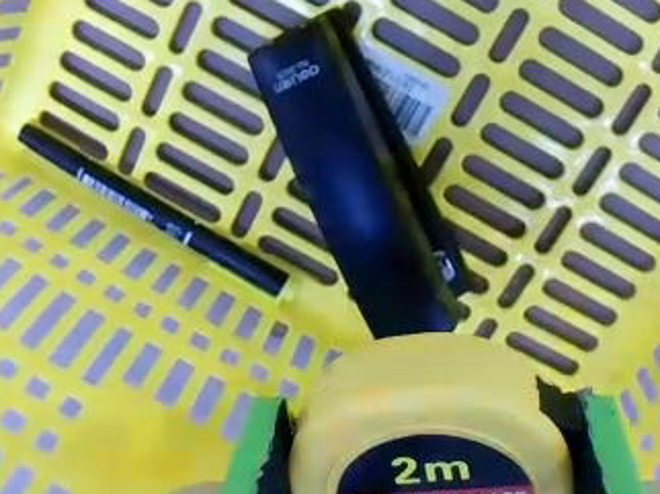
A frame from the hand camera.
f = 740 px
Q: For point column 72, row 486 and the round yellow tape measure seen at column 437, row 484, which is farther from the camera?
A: point column 72, row 486
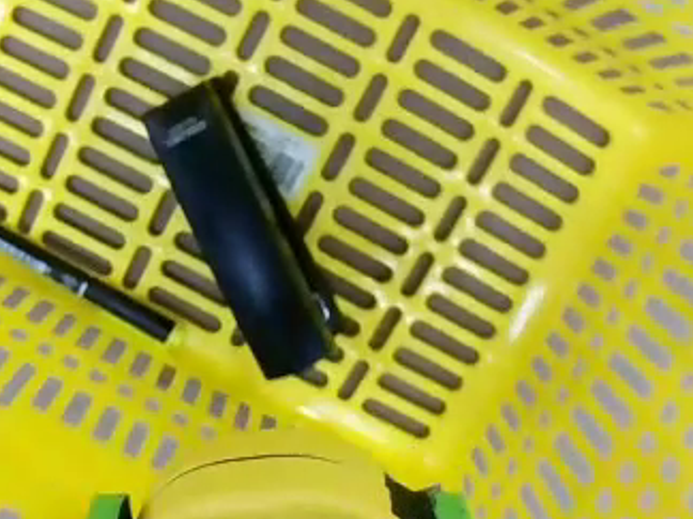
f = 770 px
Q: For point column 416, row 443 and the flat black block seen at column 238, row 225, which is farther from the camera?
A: point column 416, row 443
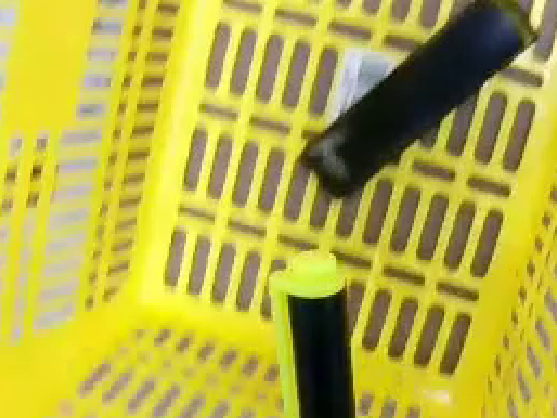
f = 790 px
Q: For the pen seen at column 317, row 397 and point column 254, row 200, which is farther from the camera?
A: point column 254, row 200
